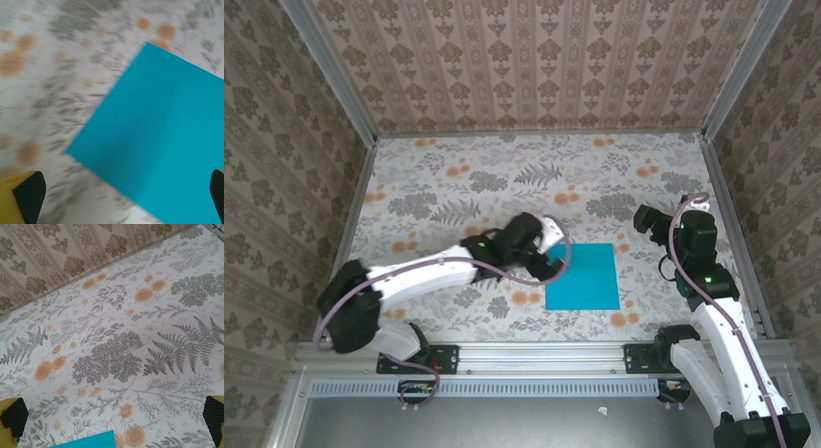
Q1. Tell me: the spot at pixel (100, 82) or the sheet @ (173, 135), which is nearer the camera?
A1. the sheet @ (173, 135)

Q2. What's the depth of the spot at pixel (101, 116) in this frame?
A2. 0.238 m

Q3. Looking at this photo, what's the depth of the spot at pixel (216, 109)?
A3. 0.224 m

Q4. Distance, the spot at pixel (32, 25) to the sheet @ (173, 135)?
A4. 0.280 m

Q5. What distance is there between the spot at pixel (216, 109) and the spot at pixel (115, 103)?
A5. 0.131 m

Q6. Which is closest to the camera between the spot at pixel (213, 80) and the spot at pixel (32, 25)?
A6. the spot at pixel (213, 80)

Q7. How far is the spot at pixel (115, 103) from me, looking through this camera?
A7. 0.242 m

